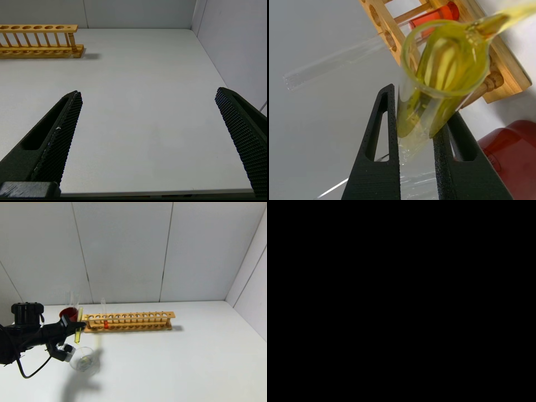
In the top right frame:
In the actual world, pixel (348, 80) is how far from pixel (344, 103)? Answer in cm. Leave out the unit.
4.3
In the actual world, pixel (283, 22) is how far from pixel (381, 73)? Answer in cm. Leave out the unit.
21.1
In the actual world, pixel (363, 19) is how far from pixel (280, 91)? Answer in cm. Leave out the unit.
20.5
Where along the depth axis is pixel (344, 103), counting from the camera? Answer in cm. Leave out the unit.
40.4
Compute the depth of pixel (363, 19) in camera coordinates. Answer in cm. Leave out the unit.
43.2
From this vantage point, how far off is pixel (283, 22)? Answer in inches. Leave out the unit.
16.3
